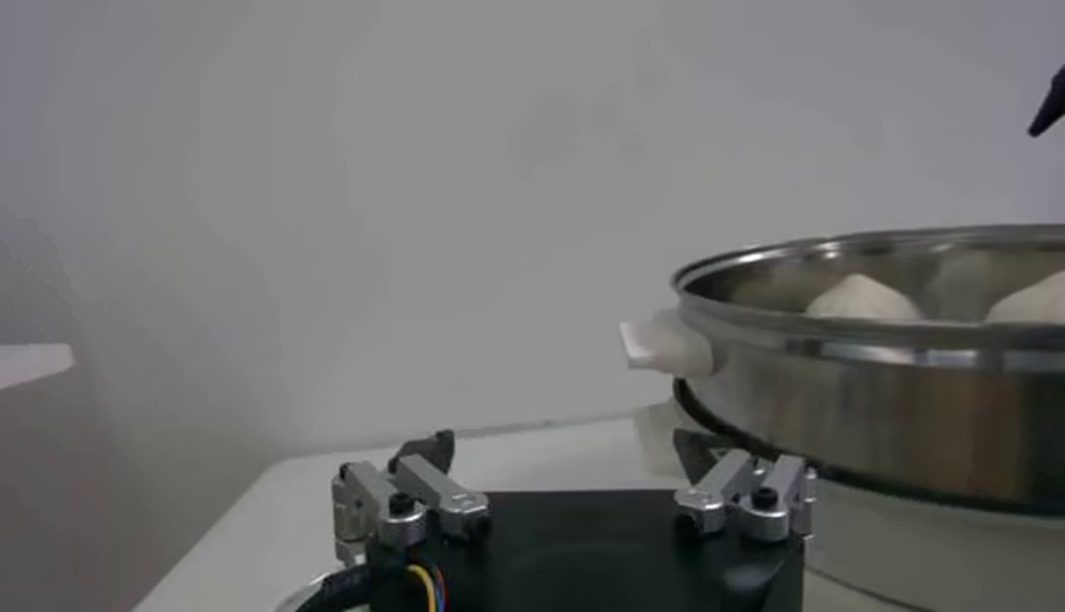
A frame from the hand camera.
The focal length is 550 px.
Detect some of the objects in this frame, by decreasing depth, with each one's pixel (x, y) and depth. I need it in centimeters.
white steamed bun: [857, 295], 37.4 cm
metal steamer pot: [951, 406], 19.8 cm

